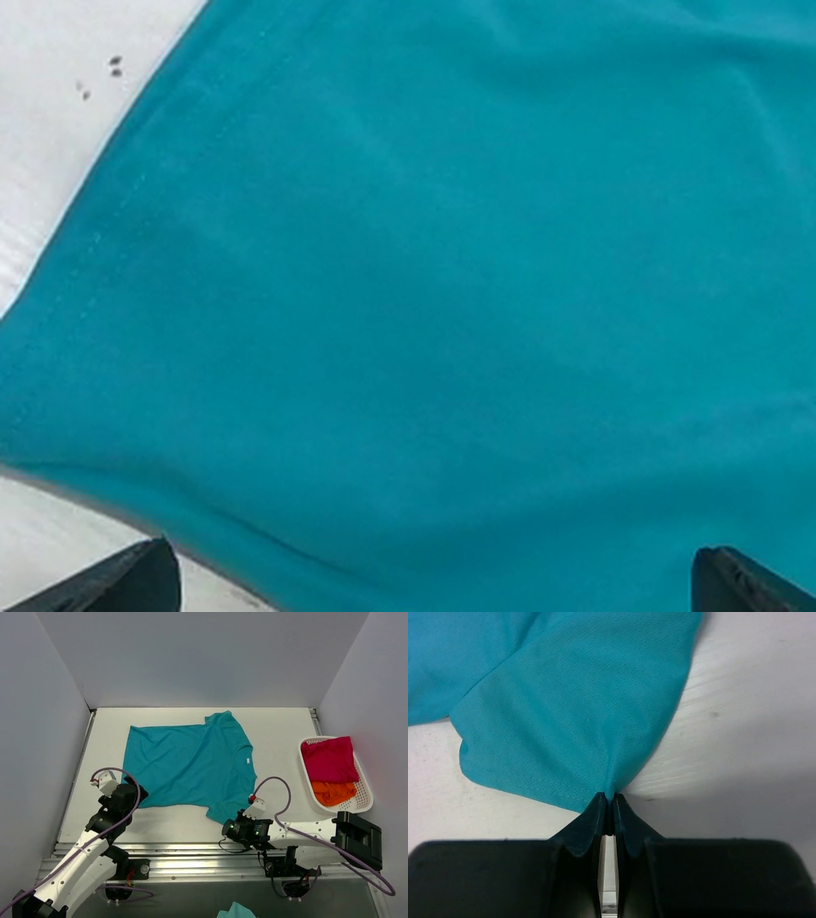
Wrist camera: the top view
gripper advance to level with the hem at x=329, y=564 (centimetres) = 5.2
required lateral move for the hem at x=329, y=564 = left
